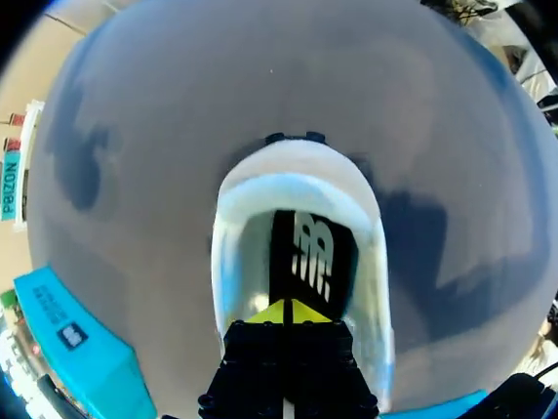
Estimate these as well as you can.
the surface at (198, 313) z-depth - 187mm.
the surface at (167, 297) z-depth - 191mm.
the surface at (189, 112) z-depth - 174mm.
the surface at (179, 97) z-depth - 175mm.
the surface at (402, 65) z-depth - 146mm.
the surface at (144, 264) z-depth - 191mm.
